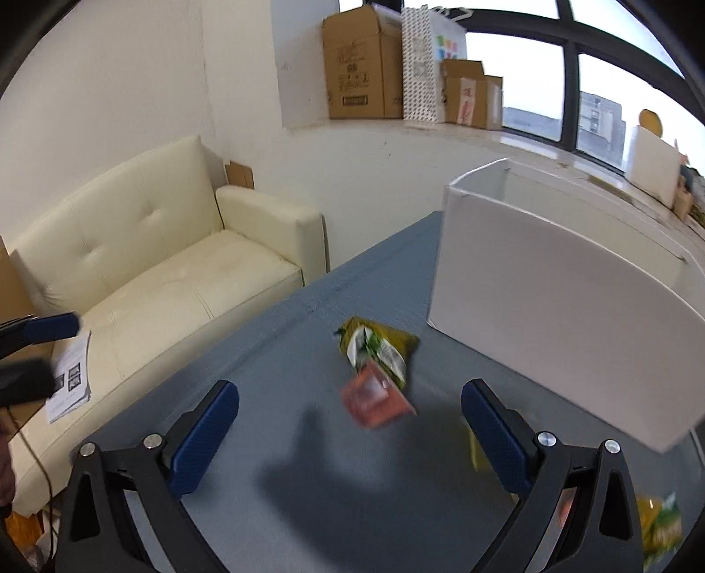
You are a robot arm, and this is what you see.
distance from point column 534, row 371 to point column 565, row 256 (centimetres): 9.6
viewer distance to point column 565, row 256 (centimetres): 11.1
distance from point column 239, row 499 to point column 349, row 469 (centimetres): 7.2
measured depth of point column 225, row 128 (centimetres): 86.9
